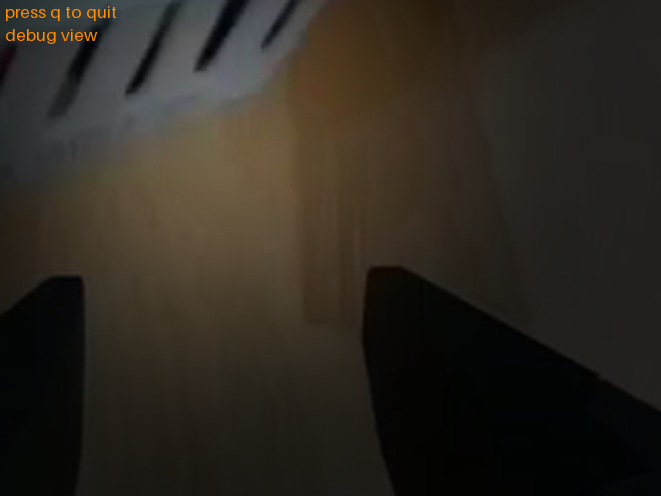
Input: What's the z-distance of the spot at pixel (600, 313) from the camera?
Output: 17.7 centimeters.
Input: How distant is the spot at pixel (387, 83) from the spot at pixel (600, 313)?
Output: 5.6 centimeters.
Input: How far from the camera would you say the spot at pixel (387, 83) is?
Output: 18.5 centimeters.
